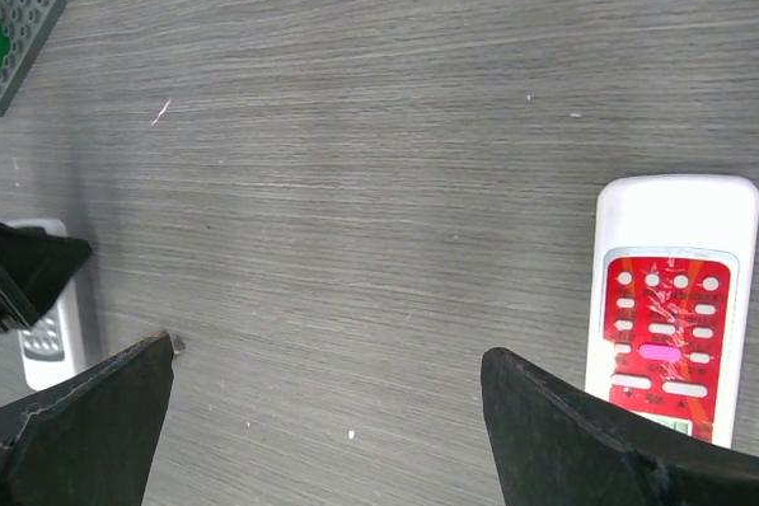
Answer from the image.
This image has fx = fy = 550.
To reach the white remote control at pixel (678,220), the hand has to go right.
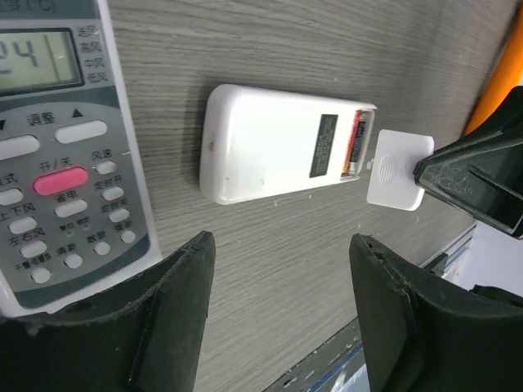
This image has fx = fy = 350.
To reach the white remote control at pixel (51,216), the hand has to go left.
